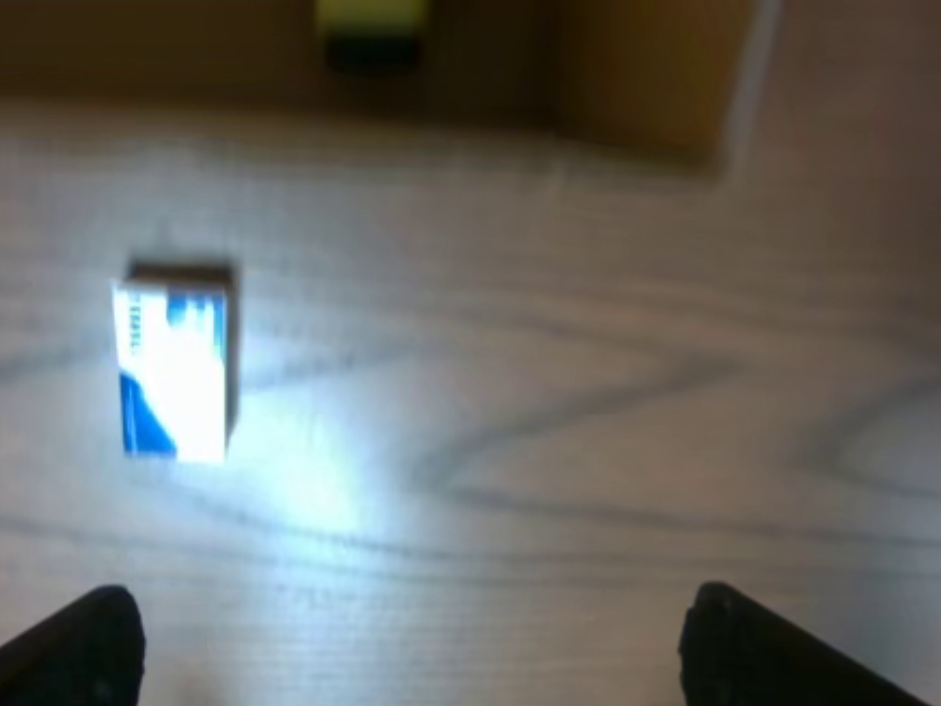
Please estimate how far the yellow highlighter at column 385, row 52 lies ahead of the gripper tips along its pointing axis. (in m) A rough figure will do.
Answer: Approximately 0.11m.
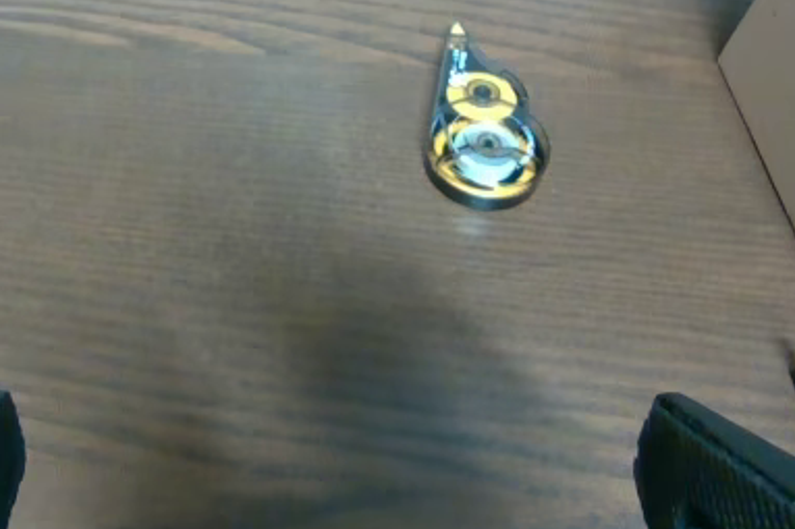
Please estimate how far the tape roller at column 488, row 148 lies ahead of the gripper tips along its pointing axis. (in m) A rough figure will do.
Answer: Approximately 0.17m.
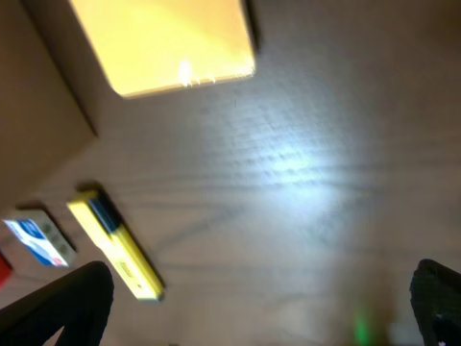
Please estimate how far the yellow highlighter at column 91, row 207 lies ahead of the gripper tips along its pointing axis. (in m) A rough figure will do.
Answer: Approximately 0.11m.
